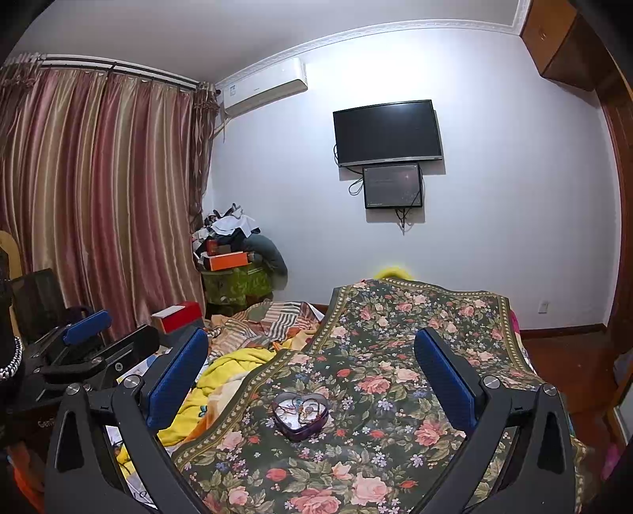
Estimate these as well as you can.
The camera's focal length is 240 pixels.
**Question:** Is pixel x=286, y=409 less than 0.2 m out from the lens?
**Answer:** No.

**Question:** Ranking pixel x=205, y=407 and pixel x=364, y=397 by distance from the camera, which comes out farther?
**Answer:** I'd go with pixel x=205, y=407.

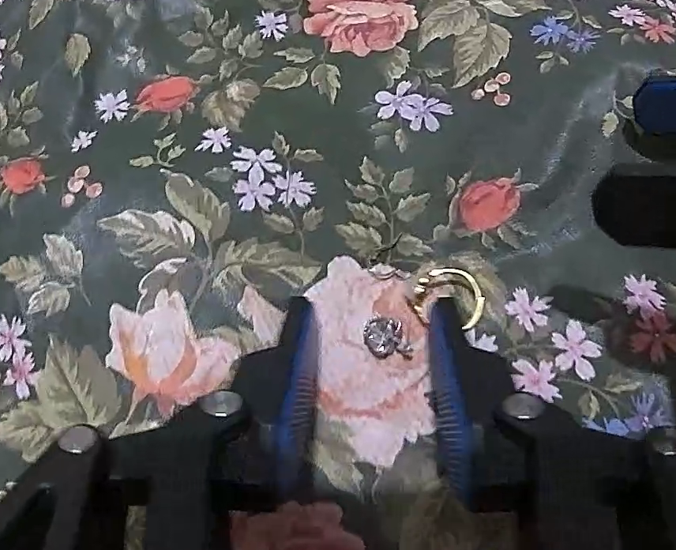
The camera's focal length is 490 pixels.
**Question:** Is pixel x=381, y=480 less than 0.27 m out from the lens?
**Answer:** Yes.

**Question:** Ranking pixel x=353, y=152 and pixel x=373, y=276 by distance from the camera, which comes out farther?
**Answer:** I'd go with pixel x=353, y=152.

